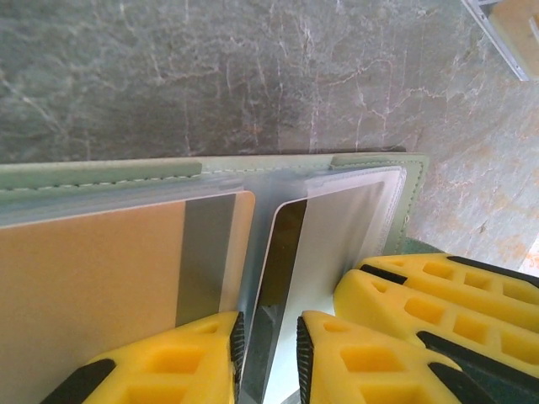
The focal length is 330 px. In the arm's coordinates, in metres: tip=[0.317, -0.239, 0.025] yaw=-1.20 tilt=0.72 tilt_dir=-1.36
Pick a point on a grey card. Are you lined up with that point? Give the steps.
Grey card: at (341, 244)
Going straight down, the gripper lands at: (259, 315)
Offset right in the image ≈ 0.035 m
Offset up in the image ≈ 0.008 m
Image right, in the arm's axes = (cos(yaw), sin(yaw)) = (cos(-1.20), sin(-1.20)) = (0.362, -0.932)
Image up, in the arm's axes = (-sin(yaw), cos(yaw)) = (0.932, 0.362)
Move = offset right × image right + offset up × image up = 0.035 × (0.362, -0.932) + 0.008 × (0.932, 0.362) = (0.020, -0.030) m
New position = tip + move = (0.317, -0.239) + (0.020, -0.030) = (0.337, -0.269) m
Distance to move = √(0.020² + (-0.030)²) = 0.036 m
Lined up (within 0.02 m)? 0.036 ≥ 0.02, so no
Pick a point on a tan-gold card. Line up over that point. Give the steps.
Tan-gold card: at (93, 287)
Going straight down, the gripper lands at: (259, 315)
Offset right in the image ≈ -0.036 m
Offset up in the image ≈ 0.035 m
Image right, in the arm's axes = (cos(yaw), sin(yaw)) = (cos(-1.20), sin(-1.20)) = (0.362, -0.932)
Image up, in the arm's axes = (-sin(yaw), cos(yaw)) = (0.932, 0.362)
Move = offset right × image right + offset up × image up = -0.036 × (0.362, -0.932) + 0.035 × (0.932, 0.362) = (0.020, 0.046) m
New position = tip + move = (0.317, -0.239) + (0.020, 0.046) = (0.337, -0.193) m
Distance to move = √(0.020² + 0.046²) = 0.050 m
Already lined up (within 0.02 m)? 0.050 ≥ 0.02, so no
